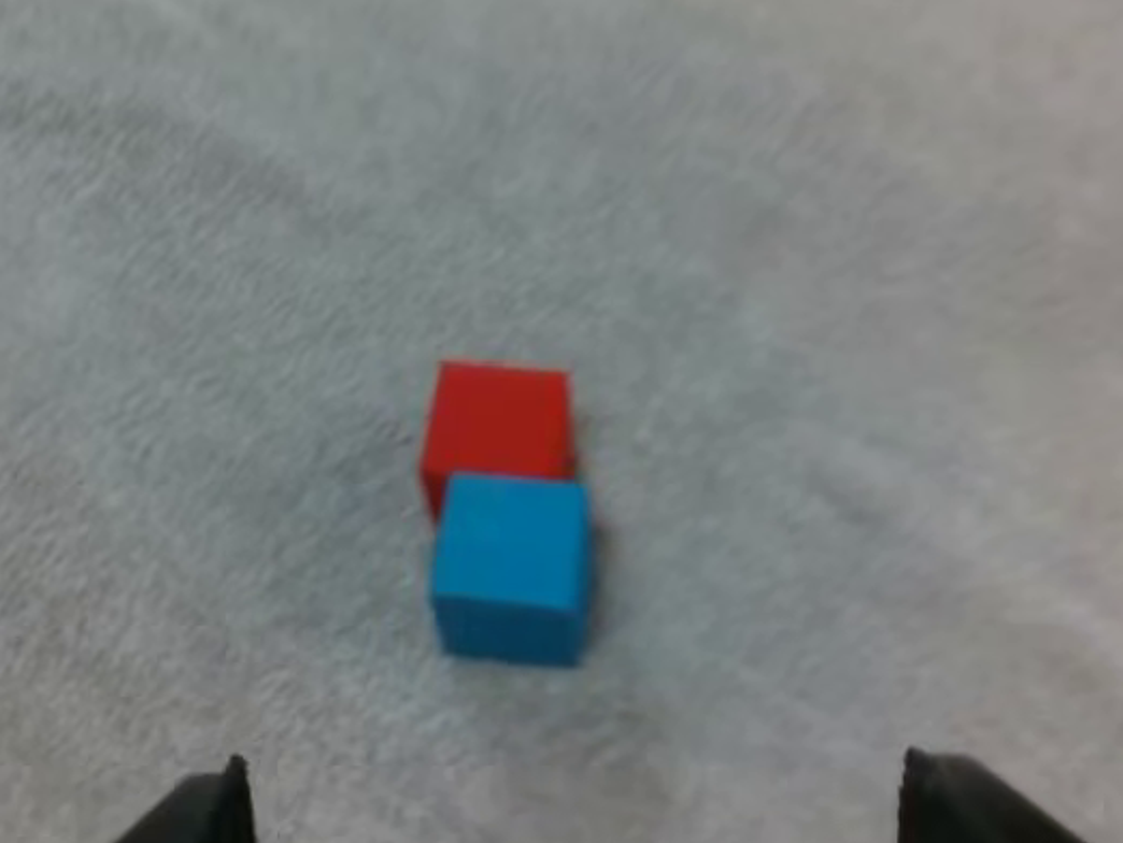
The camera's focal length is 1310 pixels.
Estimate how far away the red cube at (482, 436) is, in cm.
35.6
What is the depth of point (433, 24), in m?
0.512
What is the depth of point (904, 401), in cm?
40.9
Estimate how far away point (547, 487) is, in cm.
34.4
